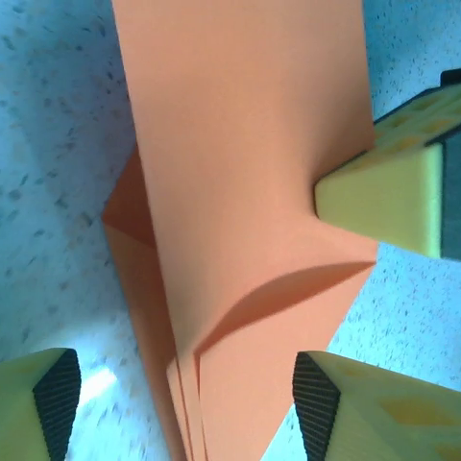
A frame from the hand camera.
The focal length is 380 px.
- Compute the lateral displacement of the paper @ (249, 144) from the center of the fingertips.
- right: 1.7cm
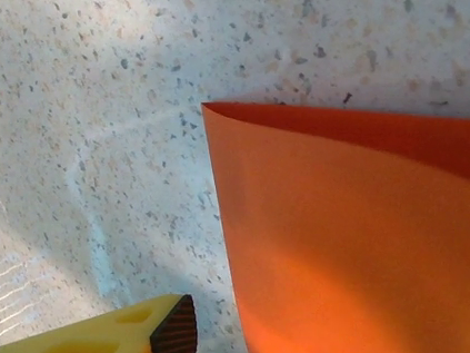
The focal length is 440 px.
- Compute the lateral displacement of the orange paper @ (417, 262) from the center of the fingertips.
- right: 2.1cm
